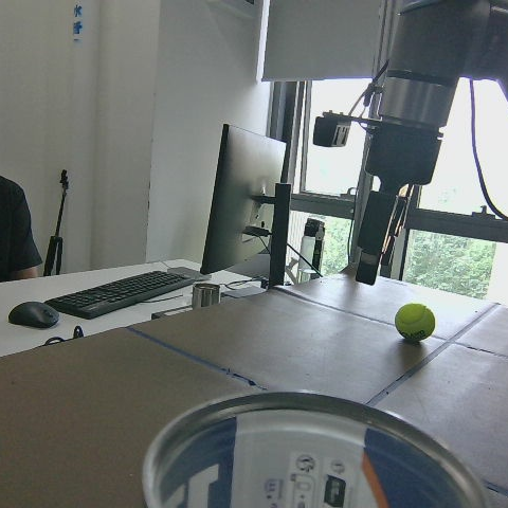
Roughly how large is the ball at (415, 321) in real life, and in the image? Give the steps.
Real span ≈ 6.5 cm
Edge pixels: (401, 307), (429, 335)
Span in pixels = sqrt((429 - 401)^2 + (335 - 307)^2) = 40 px
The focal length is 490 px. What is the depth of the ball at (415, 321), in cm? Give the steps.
Distance from the camera = focal length * real span / span in pixels = 490 * 6.5 / 40 = 79.6 cm
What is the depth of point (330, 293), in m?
1.130
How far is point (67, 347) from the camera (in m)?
0.686
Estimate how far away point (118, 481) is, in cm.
41.9
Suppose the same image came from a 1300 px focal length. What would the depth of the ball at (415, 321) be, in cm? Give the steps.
Distance from the camera = focal length * real span / span in pixels = 1300 * 6.5 / 40 = 211.2 cm
